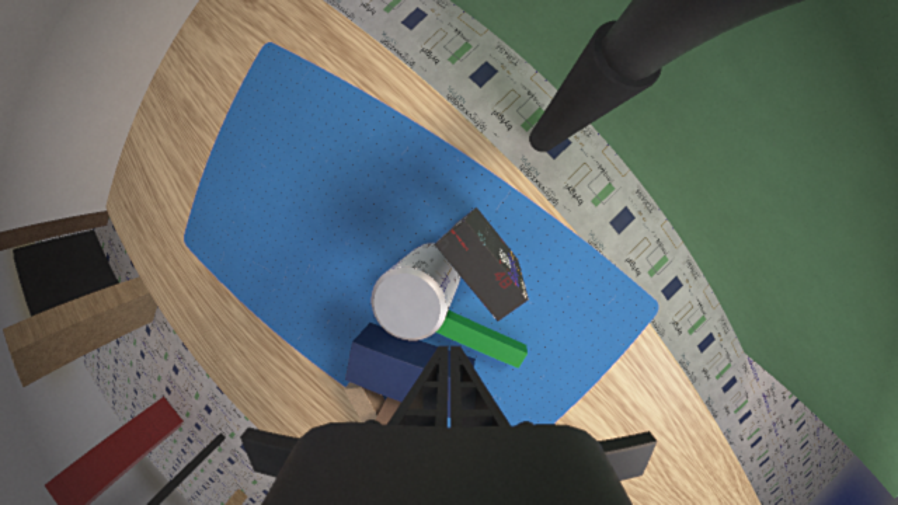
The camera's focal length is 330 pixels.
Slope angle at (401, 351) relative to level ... 90°
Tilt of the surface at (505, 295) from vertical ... 90°
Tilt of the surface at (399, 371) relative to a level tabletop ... 0°
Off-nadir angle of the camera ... 14°
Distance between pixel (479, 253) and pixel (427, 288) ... 0.06 metres
